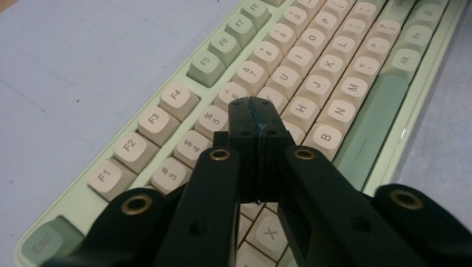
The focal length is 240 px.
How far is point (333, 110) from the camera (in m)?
0.135
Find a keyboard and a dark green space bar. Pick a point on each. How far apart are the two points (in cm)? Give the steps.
Keyboard: at (338, 58), depth ≈ 15.0 cm
Dark green space bar: at (356, 157), depth ≈ 12.3 cm
Gap in the image plane ≈ 5.9 cm
Depth gap = 15.0 − 12.3 = 2.7 cm
Total distance = √(gap in the image plane² + depth gap²) = √(5.9² + 2.7²) = 6.5 cm
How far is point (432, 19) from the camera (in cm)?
16.0
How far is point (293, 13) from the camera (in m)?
0.165
